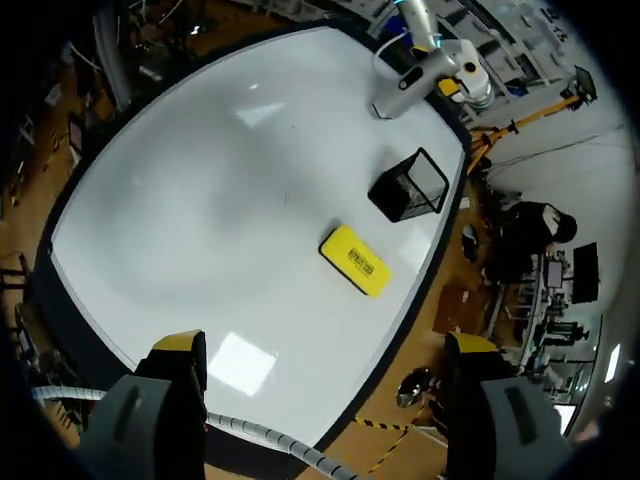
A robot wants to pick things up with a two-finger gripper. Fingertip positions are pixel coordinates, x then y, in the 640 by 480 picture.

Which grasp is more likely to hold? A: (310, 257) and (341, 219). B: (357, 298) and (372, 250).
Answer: B

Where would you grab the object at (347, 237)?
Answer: [[337, 284], [372, 247]]

